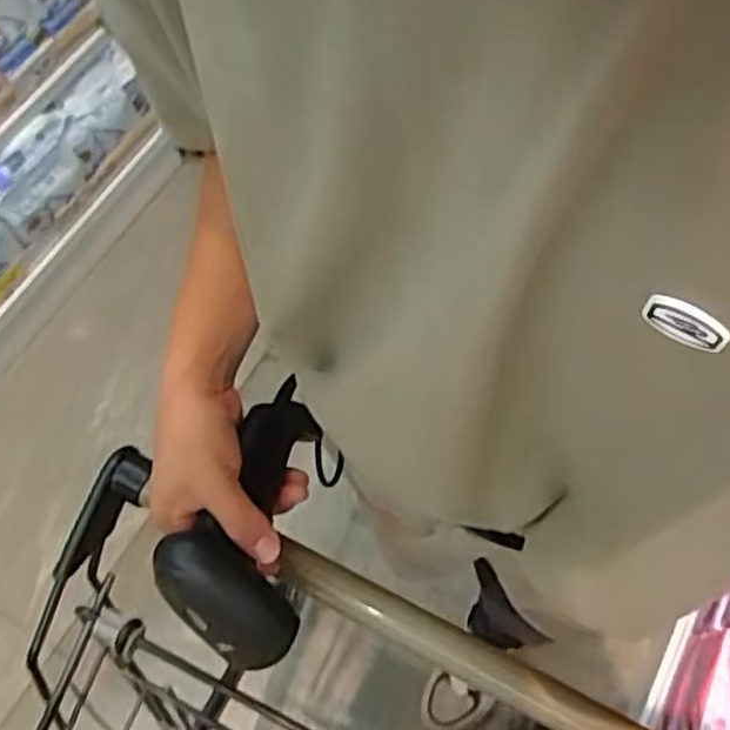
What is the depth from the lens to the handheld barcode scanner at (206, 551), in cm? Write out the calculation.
Edges: (320, 426), (185, 623)
Actual size parallel to the image plane ≈ 15.3 cm
Size in the image = √((320 - 185)² + (623 - 426)²) = 239 px
Focal length ≈ 750 px
Depth = focal length × actual size / size in the image = 750 × 15.3 / 239 = 48.0 cm
